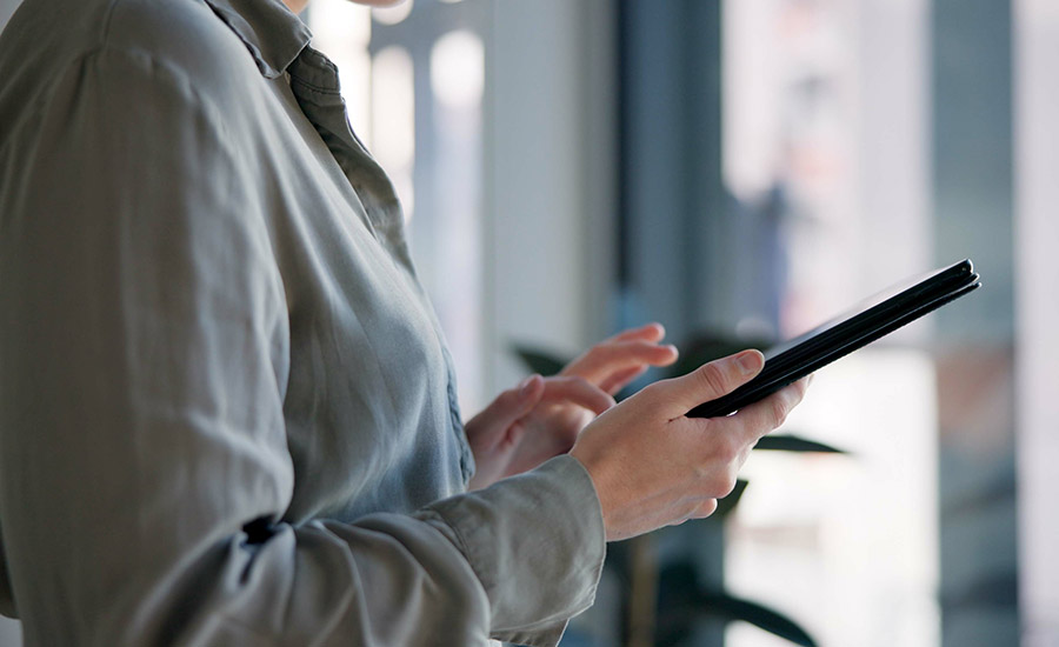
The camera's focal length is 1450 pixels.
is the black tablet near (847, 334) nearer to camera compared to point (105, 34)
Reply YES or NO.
NO
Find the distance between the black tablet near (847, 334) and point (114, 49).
489 millimetres
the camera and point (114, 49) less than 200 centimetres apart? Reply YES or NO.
YES
